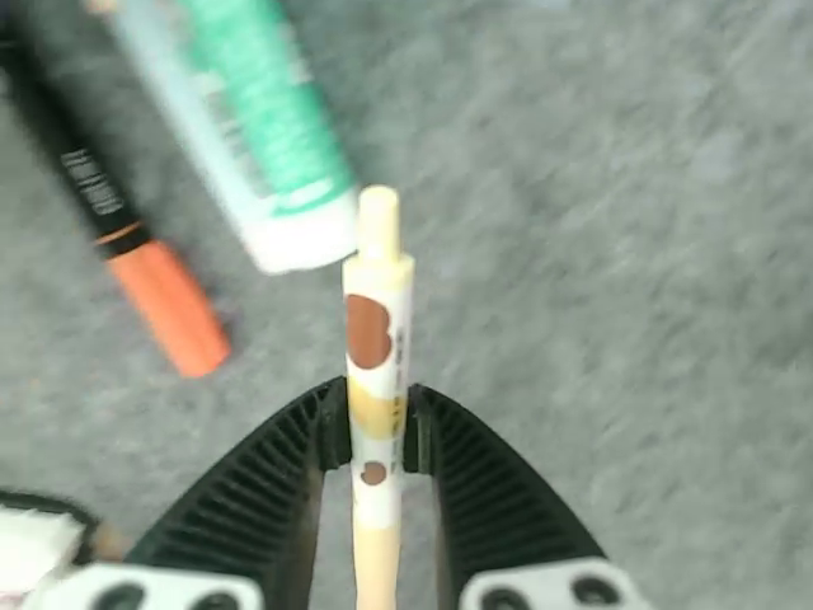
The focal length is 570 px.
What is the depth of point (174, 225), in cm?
14.6
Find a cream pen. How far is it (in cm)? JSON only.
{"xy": [376, 318], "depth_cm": 10.1}
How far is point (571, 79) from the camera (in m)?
0.113
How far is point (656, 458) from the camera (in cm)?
16.7
